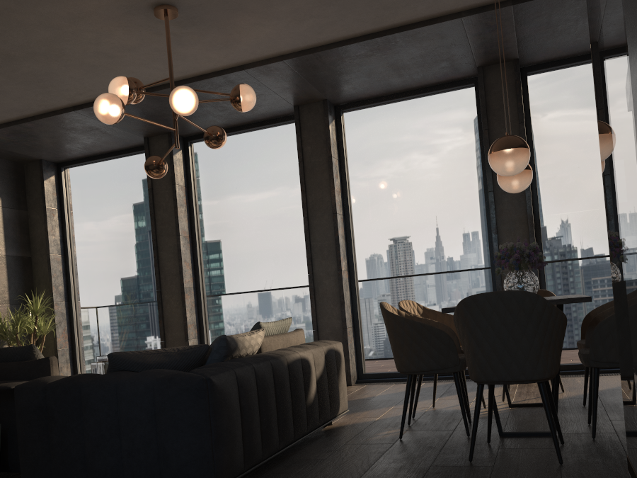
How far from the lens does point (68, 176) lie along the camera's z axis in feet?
26.9

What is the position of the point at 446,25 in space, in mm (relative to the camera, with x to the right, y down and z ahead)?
(1031, -1705, 5236)

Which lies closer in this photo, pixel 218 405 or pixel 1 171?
pixel 218 405

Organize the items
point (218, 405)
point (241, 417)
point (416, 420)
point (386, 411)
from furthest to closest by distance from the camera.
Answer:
point (386, 411) → point (416, 420) → point (241, 417) → point (218, 405)

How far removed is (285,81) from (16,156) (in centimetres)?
379

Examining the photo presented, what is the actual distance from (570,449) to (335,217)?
3.86m

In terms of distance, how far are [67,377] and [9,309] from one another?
5205mm

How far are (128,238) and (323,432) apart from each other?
15.2 feet

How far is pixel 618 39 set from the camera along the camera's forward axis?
0.63 metres

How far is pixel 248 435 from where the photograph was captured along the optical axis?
292cm

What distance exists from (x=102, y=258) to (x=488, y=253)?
186 inches

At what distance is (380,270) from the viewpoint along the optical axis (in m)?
6.69

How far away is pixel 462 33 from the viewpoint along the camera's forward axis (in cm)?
542

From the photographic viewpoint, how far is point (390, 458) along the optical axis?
3225 mm

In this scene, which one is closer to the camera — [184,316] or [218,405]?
[218,405]

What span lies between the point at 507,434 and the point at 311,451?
3.72ft

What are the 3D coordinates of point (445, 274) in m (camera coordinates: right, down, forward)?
(1.31, 0.37, 6.45)

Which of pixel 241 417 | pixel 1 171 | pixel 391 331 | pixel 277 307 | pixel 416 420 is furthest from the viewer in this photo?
pixel 1 171

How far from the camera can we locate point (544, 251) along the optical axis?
614cm

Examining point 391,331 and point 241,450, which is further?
point 391,331

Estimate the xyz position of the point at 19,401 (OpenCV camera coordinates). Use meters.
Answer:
(-1.48, 0.80, 3.00)

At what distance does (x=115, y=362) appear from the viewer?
118 inches

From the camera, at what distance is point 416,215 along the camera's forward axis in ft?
21.7
